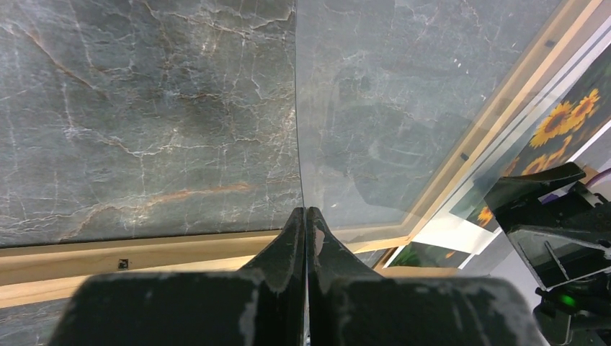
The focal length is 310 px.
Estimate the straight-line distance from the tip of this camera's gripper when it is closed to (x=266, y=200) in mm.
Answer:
55

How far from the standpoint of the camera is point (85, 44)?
10.4 centimetres

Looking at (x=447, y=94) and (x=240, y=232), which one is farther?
(x=447, y=94)

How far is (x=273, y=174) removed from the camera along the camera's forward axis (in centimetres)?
18.6

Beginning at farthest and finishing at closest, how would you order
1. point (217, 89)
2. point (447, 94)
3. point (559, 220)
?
point (559, 220) → point (447, 94) → point (217, 89)

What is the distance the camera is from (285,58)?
0.14 meters

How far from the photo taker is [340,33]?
150 millimetres

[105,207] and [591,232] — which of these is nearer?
[105,207]

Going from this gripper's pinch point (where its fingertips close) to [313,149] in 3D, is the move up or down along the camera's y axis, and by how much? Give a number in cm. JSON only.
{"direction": "up", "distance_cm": 3.4}

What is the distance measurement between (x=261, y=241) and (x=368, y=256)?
162 mm

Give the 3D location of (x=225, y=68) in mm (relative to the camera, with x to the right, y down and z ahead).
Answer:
(-37, -45, 133)

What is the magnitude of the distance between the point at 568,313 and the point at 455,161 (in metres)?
0.22

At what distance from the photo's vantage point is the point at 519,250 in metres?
0.28

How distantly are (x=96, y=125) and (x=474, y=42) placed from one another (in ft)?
0.72

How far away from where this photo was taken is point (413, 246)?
37.7cm

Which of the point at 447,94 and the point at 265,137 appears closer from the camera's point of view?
the point at 265,137

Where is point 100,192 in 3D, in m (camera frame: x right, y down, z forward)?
(-0.095, 0.008, 0.139)

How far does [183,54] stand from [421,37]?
130 millimetres

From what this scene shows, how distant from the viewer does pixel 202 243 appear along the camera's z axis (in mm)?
184

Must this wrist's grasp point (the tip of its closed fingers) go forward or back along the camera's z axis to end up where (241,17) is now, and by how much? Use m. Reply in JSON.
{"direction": "back", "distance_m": 0.025}

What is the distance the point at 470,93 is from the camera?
239 mm

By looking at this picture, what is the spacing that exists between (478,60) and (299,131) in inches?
5.62

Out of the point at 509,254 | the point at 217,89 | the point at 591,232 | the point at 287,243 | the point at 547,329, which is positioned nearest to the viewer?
the point at 287,243

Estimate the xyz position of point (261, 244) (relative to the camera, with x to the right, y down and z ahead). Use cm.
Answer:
(-3.3, 4.7, 20.9)

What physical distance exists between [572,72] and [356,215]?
0.841ft

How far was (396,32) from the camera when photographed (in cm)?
16.7

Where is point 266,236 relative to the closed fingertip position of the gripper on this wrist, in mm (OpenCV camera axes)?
(-28, 24, 63)
